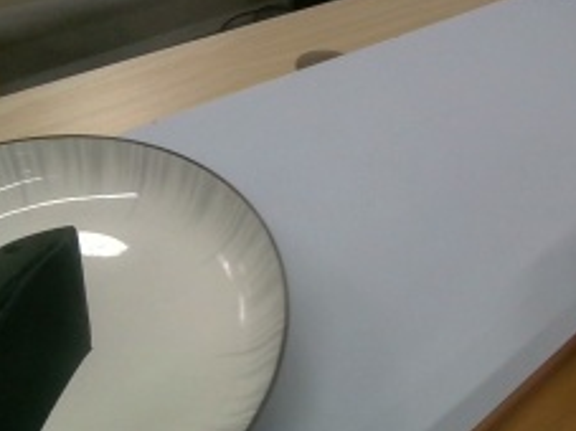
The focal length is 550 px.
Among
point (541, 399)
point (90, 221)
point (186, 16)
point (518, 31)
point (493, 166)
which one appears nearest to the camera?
point (541, 399)

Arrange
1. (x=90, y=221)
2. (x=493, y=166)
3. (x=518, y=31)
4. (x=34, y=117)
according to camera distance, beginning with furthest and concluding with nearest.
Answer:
(x=518, y=31), (x=34, y=117), (x=493, y=166), (x=90, y=221)

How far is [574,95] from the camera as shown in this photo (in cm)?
36.8

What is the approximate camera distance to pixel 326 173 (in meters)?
0.292

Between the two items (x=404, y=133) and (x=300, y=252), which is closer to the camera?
(x=300, y=252)

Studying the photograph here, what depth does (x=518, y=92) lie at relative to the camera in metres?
0.364

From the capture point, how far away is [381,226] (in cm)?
26.9

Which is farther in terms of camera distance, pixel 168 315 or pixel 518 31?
pixel 518 31

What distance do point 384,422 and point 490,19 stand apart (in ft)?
1.158

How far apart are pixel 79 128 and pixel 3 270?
288 millimetres

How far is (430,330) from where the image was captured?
230 millimetres

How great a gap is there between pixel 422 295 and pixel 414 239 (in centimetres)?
3.3

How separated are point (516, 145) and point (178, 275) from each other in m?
0.212

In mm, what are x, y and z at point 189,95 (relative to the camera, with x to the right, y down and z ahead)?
(-67, -82, 373)

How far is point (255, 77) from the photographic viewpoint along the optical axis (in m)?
0.396

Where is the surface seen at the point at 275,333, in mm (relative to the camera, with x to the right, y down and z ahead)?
(-4, 40, 190)

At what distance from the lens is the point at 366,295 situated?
0.240 m

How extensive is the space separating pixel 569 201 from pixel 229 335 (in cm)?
19.9

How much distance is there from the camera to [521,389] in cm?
19.9

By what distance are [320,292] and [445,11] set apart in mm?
362

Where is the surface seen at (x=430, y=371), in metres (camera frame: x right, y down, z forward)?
(0.056, 0.061, 0.217)

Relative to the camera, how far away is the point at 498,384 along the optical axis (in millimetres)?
215

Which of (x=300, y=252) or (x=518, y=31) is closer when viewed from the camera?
(x=300, y=252)
